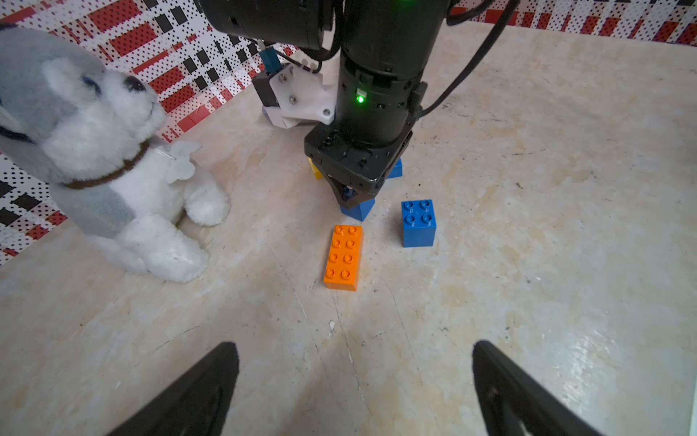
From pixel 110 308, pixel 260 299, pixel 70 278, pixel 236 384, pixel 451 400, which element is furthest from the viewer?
pixel 70 278

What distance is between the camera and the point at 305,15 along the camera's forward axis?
115 mm

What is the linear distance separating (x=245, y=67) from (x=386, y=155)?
0.528 metres

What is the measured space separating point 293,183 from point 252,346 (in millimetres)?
198

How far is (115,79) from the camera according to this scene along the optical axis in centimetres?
21.0

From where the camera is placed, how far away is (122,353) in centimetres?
26.0

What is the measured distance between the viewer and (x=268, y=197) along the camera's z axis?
13.59 inches

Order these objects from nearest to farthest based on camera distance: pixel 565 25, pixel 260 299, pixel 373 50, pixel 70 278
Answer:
pixel 373 50
pixel 260 299
pixel 70 278
pixel 565 25

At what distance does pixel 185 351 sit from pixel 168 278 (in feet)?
0.263

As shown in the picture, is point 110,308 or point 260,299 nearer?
point 260,299

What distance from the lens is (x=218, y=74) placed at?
0.523m

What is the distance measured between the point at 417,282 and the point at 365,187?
118mm

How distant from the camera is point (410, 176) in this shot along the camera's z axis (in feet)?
1.064

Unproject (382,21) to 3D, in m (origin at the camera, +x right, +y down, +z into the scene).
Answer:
(0.015, -0.089, 0.121)

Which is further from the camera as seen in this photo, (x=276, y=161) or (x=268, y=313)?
(x=276, y=161)

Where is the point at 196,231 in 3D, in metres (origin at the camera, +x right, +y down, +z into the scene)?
(-0.212, 0.021, 0.333)

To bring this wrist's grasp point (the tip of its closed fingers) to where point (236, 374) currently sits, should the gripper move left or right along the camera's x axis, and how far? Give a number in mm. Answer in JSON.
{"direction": "left", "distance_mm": 47}

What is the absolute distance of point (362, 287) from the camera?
25.6cm

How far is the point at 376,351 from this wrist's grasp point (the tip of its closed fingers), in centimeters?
14.5

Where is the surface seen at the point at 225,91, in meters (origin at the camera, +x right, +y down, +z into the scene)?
(-0.282, -0.256, 0.542)

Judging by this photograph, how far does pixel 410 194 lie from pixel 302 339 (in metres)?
0.196

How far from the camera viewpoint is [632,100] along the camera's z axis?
0.334m

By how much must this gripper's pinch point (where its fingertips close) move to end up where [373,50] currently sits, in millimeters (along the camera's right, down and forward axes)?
(11, -134, 38)

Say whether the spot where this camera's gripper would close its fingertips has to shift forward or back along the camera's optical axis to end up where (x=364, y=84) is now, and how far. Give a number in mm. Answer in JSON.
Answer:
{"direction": "forward", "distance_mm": 57}

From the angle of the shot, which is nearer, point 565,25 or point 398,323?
point 398,323

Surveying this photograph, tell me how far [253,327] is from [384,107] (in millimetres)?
232

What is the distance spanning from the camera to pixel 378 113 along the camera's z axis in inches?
6.48
